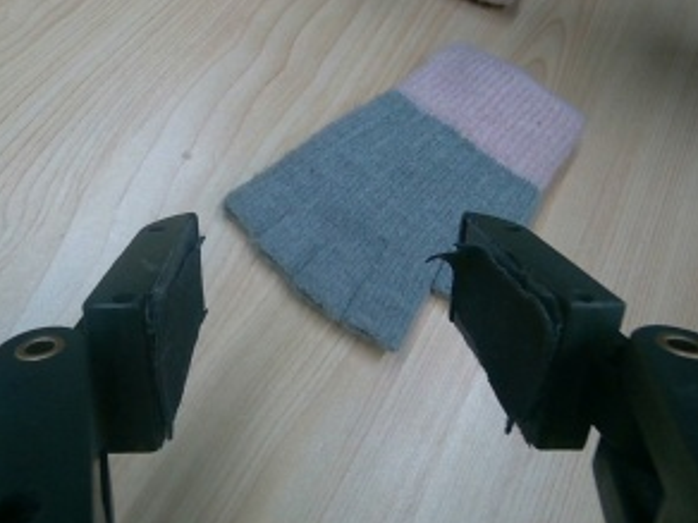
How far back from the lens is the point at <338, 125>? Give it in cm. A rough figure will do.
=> approximately 24 cm
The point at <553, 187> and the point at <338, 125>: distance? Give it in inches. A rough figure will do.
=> approximately 4 in
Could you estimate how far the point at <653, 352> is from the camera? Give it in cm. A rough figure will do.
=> approximately 7 cm
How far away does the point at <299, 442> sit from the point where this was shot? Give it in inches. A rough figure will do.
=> approximately 7 in
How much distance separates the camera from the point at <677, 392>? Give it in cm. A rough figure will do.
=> approximately 7 cm
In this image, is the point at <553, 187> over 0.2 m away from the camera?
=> yes
